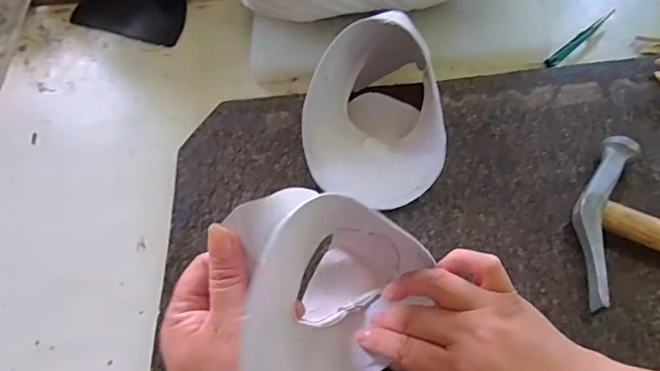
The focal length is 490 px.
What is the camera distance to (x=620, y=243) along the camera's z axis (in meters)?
0.373

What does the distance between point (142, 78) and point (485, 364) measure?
1.452 ft

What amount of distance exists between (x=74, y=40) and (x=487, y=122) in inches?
17.90

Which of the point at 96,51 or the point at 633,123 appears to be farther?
the point at 96,51

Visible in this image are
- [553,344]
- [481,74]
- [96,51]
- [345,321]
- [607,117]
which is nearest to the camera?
[553,344]

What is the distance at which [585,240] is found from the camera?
0.361 metres

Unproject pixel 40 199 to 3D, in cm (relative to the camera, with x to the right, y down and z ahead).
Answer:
(-26.7, 1.3, 47.4)

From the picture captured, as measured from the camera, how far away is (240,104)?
48.3cm

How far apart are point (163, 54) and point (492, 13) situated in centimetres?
35.2

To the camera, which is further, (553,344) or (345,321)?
(345,321)

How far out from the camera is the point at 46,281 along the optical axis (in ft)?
1.419

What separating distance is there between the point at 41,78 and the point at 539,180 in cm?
51.1

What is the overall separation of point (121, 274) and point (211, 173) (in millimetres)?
113

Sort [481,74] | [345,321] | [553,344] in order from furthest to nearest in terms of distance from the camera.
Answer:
[481,74]
[345,321]
[553,344]

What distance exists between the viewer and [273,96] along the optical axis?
0.484 meters

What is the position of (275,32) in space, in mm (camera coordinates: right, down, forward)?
(-53, -156, 508)

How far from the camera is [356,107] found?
0.437 m

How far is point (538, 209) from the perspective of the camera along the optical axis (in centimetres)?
39.4

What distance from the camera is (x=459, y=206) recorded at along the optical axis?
0.402 m

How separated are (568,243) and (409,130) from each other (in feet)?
0.516

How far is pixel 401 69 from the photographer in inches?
18.95

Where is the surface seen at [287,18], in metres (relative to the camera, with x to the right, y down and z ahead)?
(-0.042, -0.170, 0.510)

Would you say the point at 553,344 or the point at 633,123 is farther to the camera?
the point at 633,123
